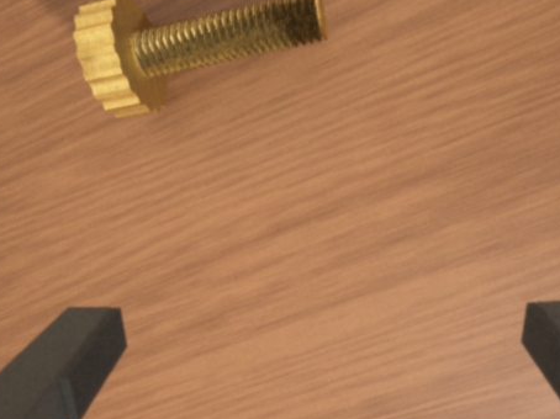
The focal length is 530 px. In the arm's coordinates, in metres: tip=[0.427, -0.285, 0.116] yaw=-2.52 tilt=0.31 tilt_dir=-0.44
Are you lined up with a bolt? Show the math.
Bolt: at (146, 54)
Spot straight below the gripper: (368, 252)
Offset right in the picture ≈ -0.089 m
Offset up in the picture ≈ 0.086 m
Picture right, in the arm's axes = (cos(yaw), sin(yaw)) = (cos(-2.52), sin(-2.52)) = (-0.813, -0.582)
Picture up, in the arm's axes = (-sin(yaw), cos(yaw)) = (0.582, -0.813)
Move = offset right × picture right + offset up × picture up = -0.089 × (-0.813, -0.582) + 0.086 × (0.582, -0.813) = (0.122, -0.018) m
Target = tip + move = (0.427, -0.285) + (0.122, -0.018) = (0.549, -0.303) m
Distance to move = √(0.122² + (-0.018)²) = 0.123 m
Lined up (within 0.02 m)? 0.123 ≥ 0.02, so no
